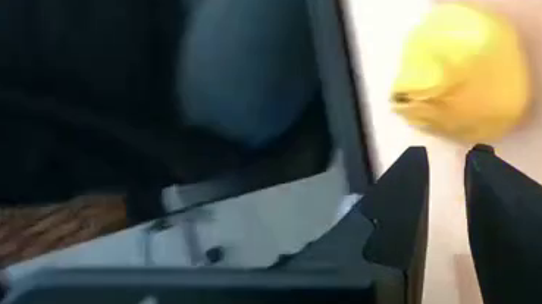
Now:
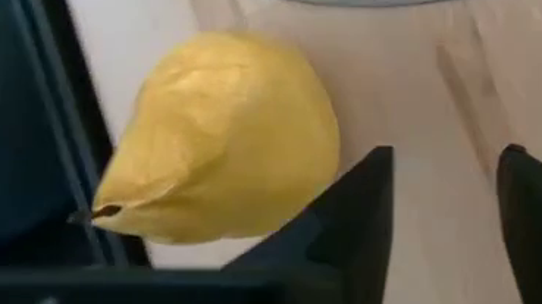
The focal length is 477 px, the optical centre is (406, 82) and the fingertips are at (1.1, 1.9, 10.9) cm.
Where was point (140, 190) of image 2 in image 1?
[423, 91]
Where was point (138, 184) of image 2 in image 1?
[421, 87]
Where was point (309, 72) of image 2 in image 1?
[515, 38]
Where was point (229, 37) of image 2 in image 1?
[465, 7]
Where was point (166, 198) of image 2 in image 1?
[435, 99]
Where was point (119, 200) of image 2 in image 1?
[411, 94]
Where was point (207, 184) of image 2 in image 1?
[456, 96]
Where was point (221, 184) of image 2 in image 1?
[462, 99]
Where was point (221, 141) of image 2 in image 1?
[464, 72]
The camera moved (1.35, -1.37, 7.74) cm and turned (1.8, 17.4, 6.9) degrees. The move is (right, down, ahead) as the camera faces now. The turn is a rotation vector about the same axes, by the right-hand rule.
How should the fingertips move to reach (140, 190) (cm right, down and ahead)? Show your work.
Same point in image 1: (423, 91)
Lens distortion: small
With the camera's turn undone = (423, 91) rotated by (-1.8, -17.4, -6.9) degrees = (277, 113)
Parallax in x = 277 - 140 = 137 px
Pixels from centre = 277 - 406 = -129 px
Depth = (focal length × move right - pixels from centre × move ahead) / parallax = (477 × 1.35 - (-129) × 7.74) / 137 = (643.95 - (-998.46)) / 137 = 1642.41 / 137 = 12.0 cm
Right of the camera = (x - centre x) × depth / focal length = (140 - 406) × 12.0 / 477 = -6.7 cm
Down from the camera = (y - centre y) × depth / focal length = (190 - 82) × 12.0 / 477 = 2.7 cm
Offset = (right, down, depth) - fingertips = (-6.7, 2.7, 12.0) - (1.1, 1.9, 10.9) = (-7.8, 0.8, 1.1) cm
Between the fingers? no
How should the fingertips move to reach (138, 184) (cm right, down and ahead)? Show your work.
Same point in image 1: (421, 87)
Lens distortion: small
With the camera's turn undone = (421, 87) rotated by (-1.8, -17.4, -6.9) degrees = (275, 110)
Parallax in x = 275 - 138 = 137 px
Pixels from centre = 275 - 406 = -131 px
Depth = (focal length × move right - pixels from centre × move ahead) / parallax = (477 × 1.35 - (-131) × 7.74) / 137 = (643.95 - (-1013.94)) / 137 = 1657.89 / 137 = 12.1 cm
Right of the camera = (x - centre x) × depth / focal length = (138 - 406) × 12.1 / 477 = -6.8 cm
Down from the camera = (y - centre y) × depth / focal length = (184 - 82) × 12.1 / 477 = 2.6 cm
Offset = (right, down, depth) - fingertips = (-6.8, 2.6, 12.1) - (1.1, 1.9, 10.9) = (-7.9, 0.7, 1.2) cm
Between the fingers? no
